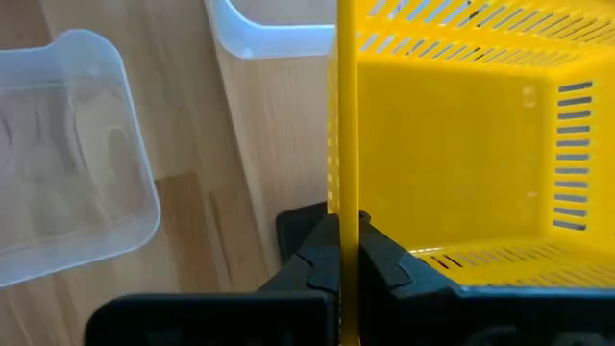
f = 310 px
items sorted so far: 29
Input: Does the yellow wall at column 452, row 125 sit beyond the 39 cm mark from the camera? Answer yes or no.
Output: no
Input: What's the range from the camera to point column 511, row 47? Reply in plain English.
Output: 18.4 cm or so.
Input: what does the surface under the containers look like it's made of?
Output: wood or a wood-look material
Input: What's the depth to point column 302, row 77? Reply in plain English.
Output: 28.8 cm from the camera.
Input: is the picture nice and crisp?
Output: not really, it looks a bit soft and blurry.
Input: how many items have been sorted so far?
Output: 29 items have been sorted so far.
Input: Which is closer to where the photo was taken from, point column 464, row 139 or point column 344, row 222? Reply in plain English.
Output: Should be point column 344, row 222.
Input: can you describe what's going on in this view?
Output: a yellow basket with slotted sides fills much of the right side, very close to the camera. there's a clear plastic container on the left and part of another see-through one at the top, all over a wood-look surface. dark gripper parts show along the bottom edge.
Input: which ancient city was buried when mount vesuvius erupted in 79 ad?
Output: pompeii was buried by that eruption, along with nearby towns like herculaneum.
